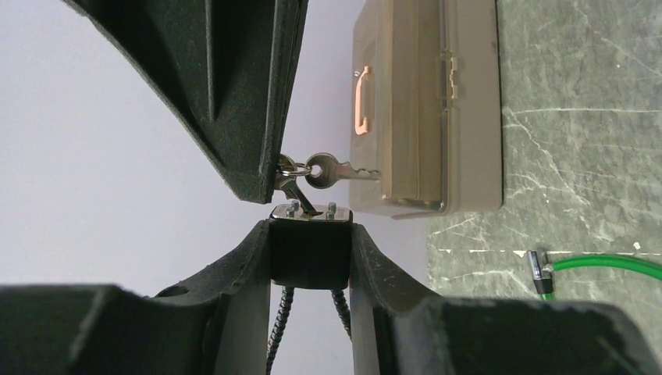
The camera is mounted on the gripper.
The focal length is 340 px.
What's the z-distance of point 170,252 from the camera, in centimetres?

66.4

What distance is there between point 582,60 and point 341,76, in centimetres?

48.8

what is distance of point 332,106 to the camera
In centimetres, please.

78.4

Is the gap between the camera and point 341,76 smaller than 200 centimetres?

Yes

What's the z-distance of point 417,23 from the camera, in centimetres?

55.4

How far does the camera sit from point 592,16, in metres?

0.416

